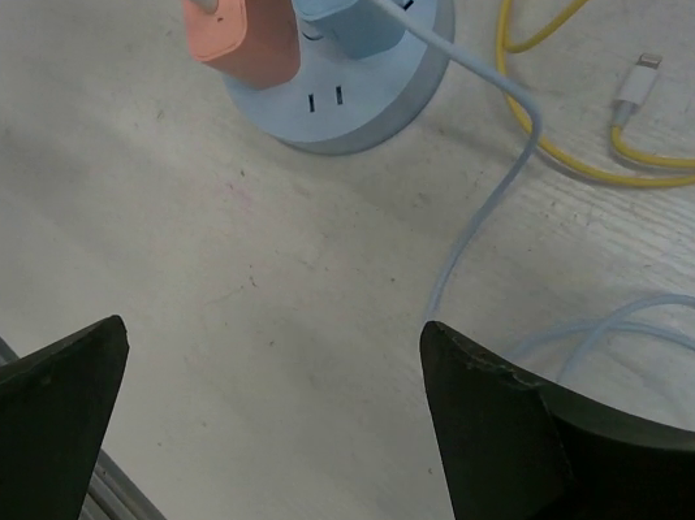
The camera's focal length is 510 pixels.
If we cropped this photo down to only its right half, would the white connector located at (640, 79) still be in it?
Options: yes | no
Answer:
yes
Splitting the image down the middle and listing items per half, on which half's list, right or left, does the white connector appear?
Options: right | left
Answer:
right
